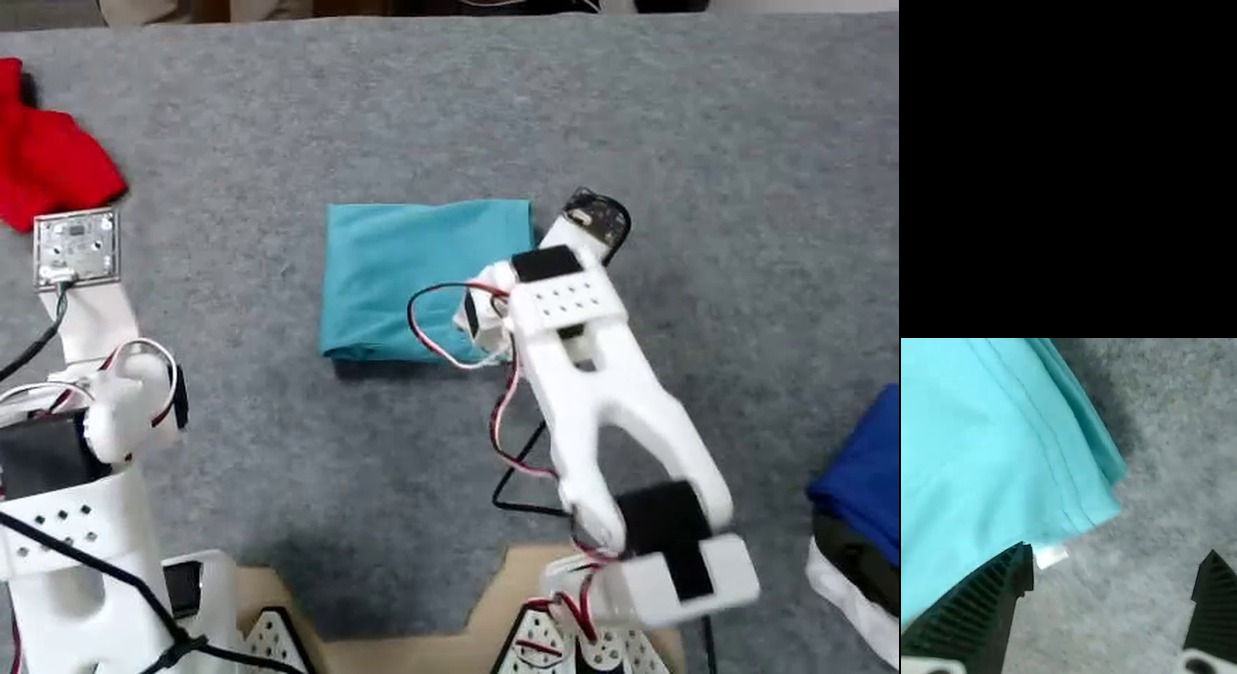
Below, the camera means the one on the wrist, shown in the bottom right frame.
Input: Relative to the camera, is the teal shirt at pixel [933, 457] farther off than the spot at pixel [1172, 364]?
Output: Yep
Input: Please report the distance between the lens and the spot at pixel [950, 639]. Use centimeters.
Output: Approx. 8.4 centimeters
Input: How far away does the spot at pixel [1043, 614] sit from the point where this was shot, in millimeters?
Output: Approx. 180 millimeters
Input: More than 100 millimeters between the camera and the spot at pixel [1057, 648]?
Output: Yep
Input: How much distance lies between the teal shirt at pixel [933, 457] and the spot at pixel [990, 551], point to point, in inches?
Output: Approx. 2.0 inches
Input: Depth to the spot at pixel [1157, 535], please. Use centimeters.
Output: Approx. 15.4 centimeters
